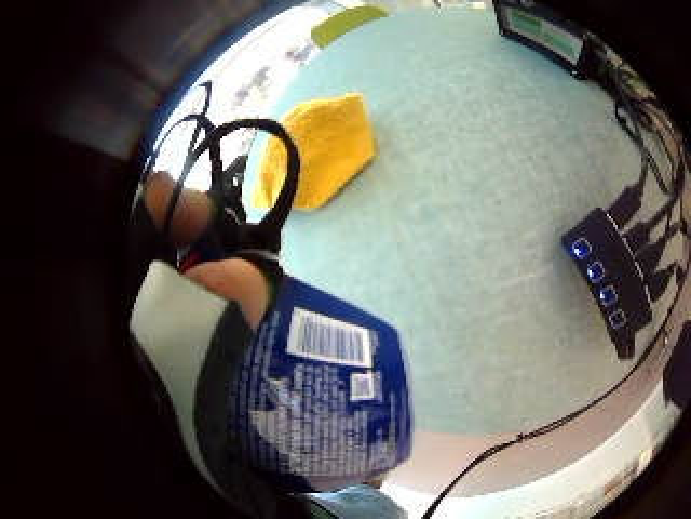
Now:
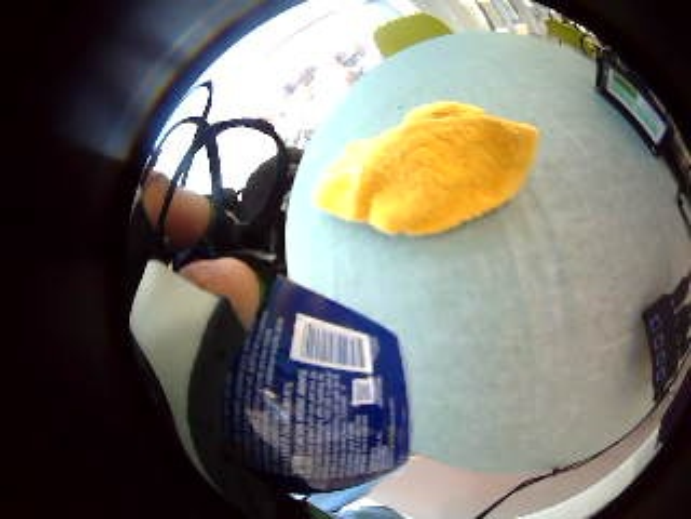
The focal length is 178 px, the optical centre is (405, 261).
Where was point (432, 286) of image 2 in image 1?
[328, 248]
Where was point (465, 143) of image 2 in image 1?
[306, 130]
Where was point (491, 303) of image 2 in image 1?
[369, 251]
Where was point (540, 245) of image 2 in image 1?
[402, 188]
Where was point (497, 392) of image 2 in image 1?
[402, 339]
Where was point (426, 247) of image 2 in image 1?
[321, 217]
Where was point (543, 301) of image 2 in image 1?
[413, 240]
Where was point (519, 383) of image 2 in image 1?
[419, 329]
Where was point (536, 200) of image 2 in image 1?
[396, 150]
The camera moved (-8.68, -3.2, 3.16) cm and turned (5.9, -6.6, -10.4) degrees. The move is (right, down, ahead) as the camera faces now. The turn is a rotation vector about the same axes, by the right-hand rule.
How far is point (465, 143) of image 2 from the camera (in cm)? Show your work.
Same point in image 1: (306, 130)
Lens distortion: too large to triangulate
Depth by eye: about 9.2 cm
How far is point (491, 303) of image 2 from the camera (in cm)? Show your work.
Same point in image 1: (369, 251)
Lens distortion: too large to triangulate
Depth by eye: about 13.6 cm
